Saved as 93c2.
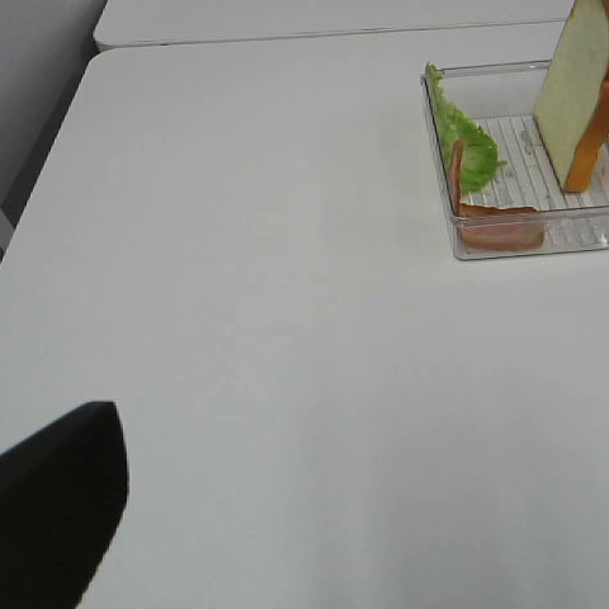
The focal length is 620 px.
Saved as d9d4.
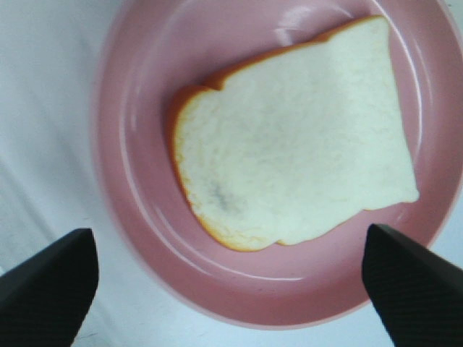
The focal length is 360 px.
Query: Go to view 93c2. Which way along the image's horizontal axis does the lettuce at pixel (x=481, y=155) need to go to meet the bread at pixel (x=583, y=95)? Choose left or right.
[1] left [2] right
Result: 2
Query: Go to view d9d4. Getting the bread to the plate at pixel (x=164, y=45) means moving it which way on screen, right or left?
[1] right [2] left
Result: 2
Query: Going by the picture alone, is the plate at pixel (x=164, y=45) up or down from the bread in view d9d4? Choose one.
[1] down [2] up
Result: 2
